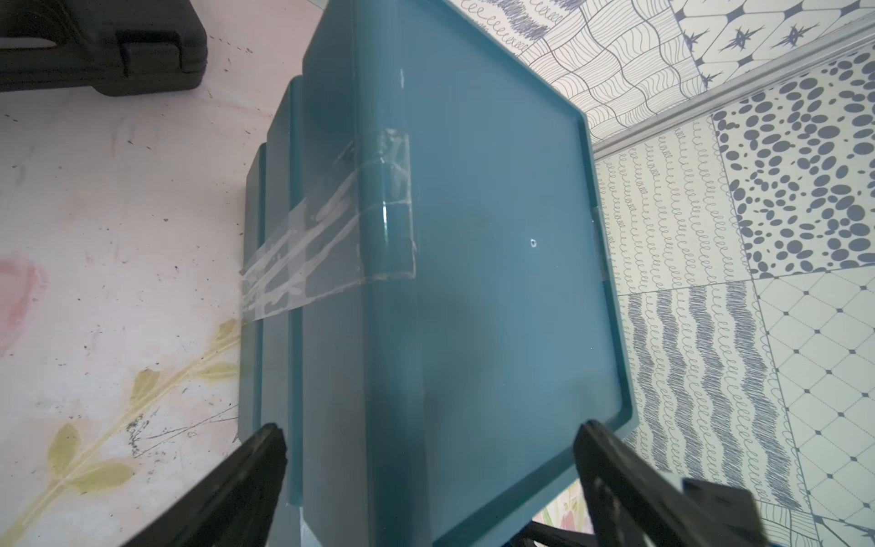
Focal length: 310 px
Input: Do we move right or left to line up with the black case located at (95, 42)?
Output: left
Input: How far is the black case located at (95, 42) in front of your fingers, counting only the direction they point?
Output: 0.161 meters
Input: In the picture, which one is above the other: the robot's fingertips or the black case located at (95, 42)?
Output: the black case located at (95, 42)
